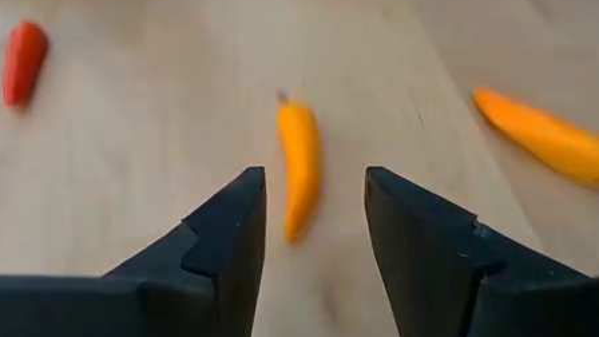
How far does the hand need to go straight ahead to be even with the orange carrot at (27,47) (cm)? Roughly is fine. 11
State the lateral offset of the orange carrot at (27,47) with respect to the gripper tips. Use cm. Roughly is fine. Use signs: + is right. -13
which way in the cam pic up or down so the jaws face the orange carrot at (27,47) up
